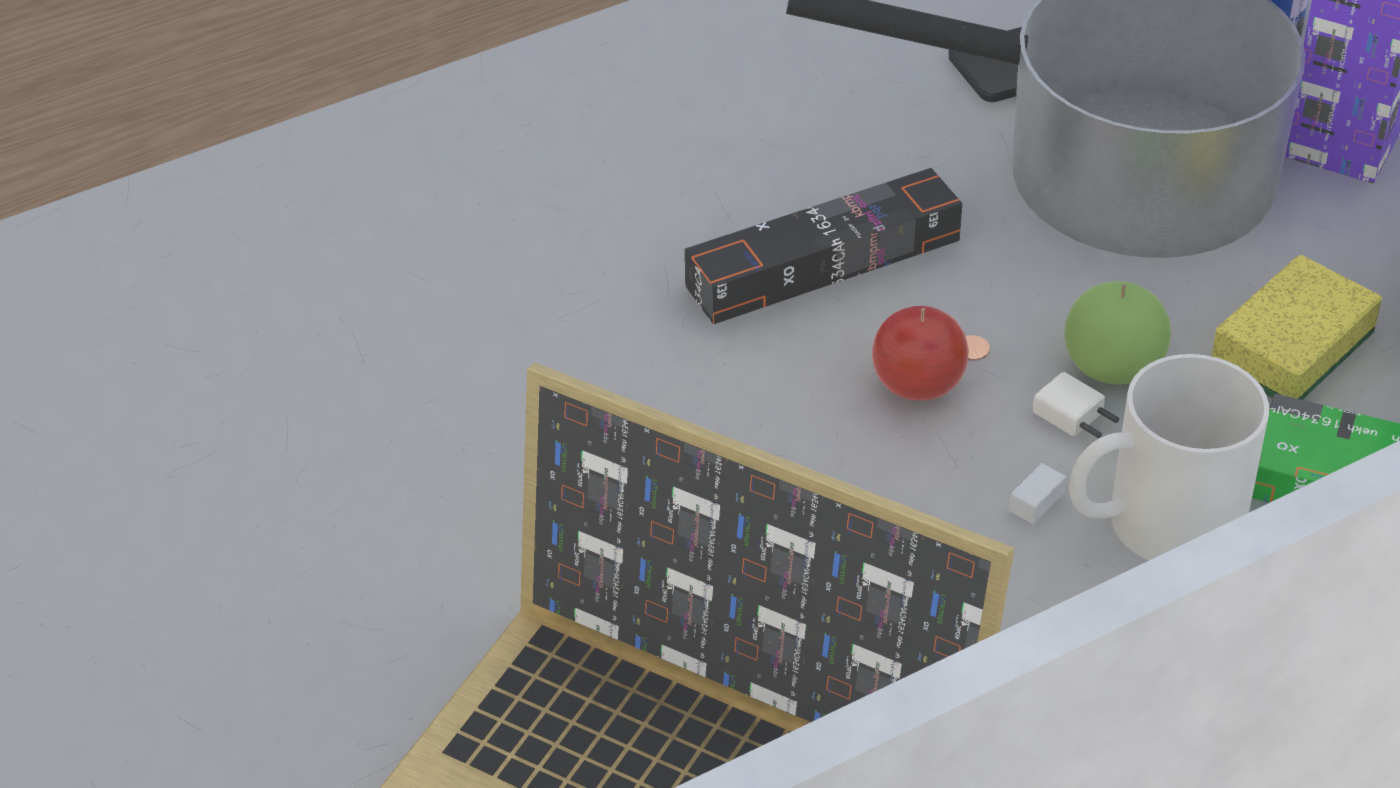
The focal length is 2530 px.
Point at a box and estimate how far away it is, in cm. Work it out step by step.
Position in the image: (822, 245)
Edges: (688, 290), (958, 200)
Apparent span = sqrt((958 - 688)**2 + (290 - 200)**2) = 285 px
Actual span ~ 20.3 cm
Depth = focal length * actual span / apparent span = 2530 * 20.3 / 285 = 180.2 cm
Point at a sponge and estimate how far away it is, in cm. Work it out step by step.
Position in the image: (1298, 328)
Edges: (1261, 289), (1335, 368)
Apparent span = sqrt((1335 - 1261)**2 + (368 - 289)**2) = 108 px
Actual span ~ 7.3 cm
Depth = focal length * actual span / apparent span = 2530 * 7.3 / 108 = 171.0 cm
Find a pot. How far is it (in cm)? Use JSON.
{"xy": [1135, 86], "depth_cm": 193.5}
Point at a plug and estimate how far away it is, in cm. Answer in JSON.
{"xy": [1071, 405], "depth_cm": 167.3}
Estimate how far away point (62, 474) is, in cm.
166.4
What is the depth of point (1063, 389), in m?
1.684
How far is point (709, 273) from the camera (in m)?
1.743
